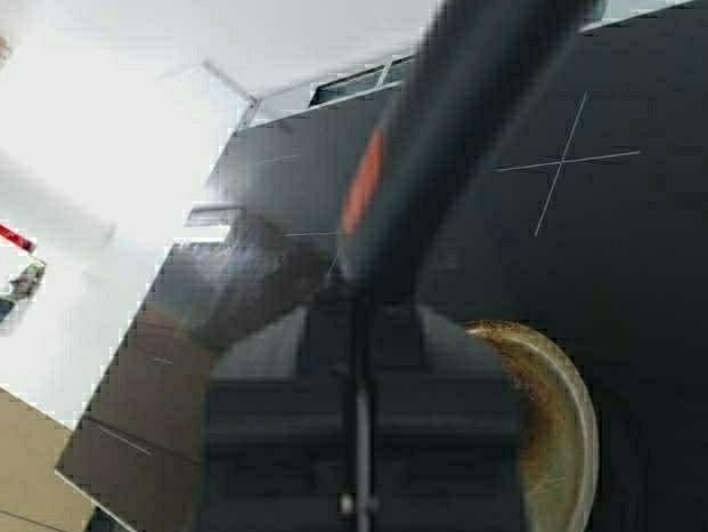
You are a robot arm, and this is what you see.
- Camera-to-pixel (597, 442) range?
- approximately 0.404 m
- what depth is pixel (600, 194) at
- approximately 0.493 m
- Could you check which is nearer to the camera, pixel (587, 351) or pixel (489, 226)?
- pixel (587, 351)
- Let me know the depth of pixel (303, 247).
- approximately 0.741 m
